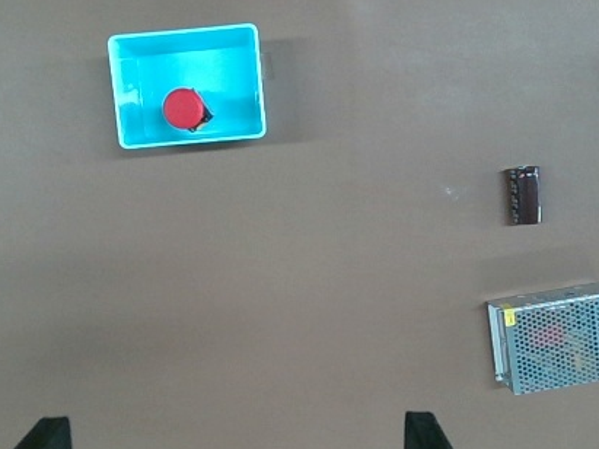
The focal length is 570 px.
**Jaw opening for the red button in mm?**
39

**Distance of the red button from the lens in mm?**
537

